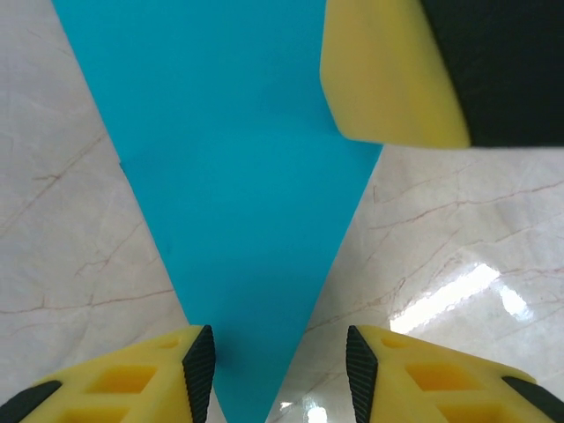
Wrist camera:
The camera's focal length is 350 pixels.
Q: distance between pixel (128, 183) and the paper plane located at (239, 176)? I need it in inches. Tell me briefly.
Answer: approx 1.3 in
Is pixel (347, 316) or is pixel (497, 143) the farther one from the camera? Tell me briefly.
Answer: Pixel (347, 316) is further away.
Is pixel (520, 70) more distant from the camera than 3 in? (Y/N)
Answer: N
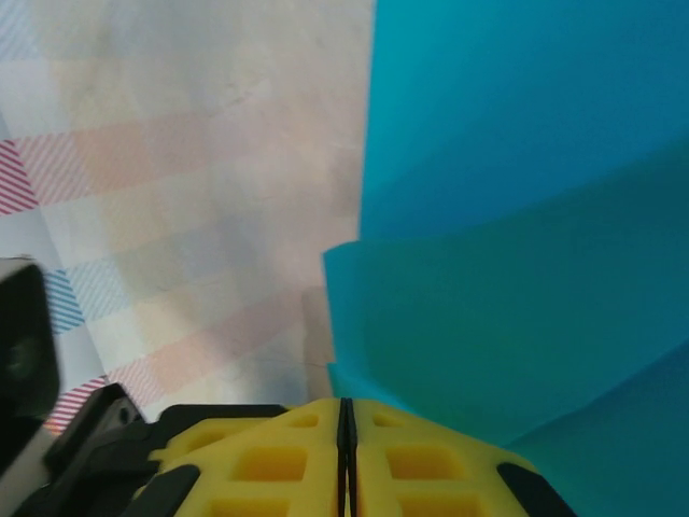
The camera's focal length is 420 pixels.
Q: distance between pixel (341, 60) and the paper located at (516, 268)? I need it in inches. Tell me briefly.
Answer: approx 2.0 in
Is pixel (112, 68) or is the paper located at (516, 268) the farther one from the camera? Tell me briefly.
Answer: Pixel (112, 68) is further away.
Is pixel (134, 451) more distant from the camera than 2.1 in? (Y/N)
Answer: Y
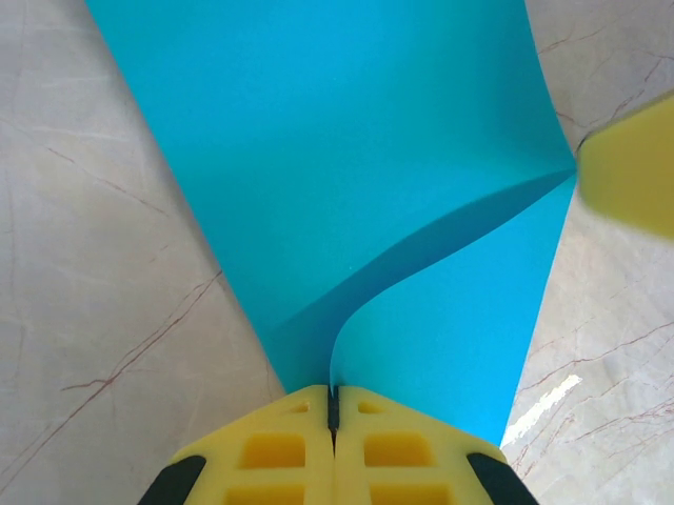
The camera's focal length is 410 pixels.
Q: distance between the paper located at (348, 179) and pixel (295, 442)? I need it in inches. Tell me briefly.
Answer: approx 2.1 in
Is pixel (542, 318) or is the paper located at (348, 179) the farther one from the camera? Tell me briefly.
Answer: Pixel (542, 318) is further away.
Is pixel (543, 66) more distant from the camera than 6 in? (Y/N)
Answer: N
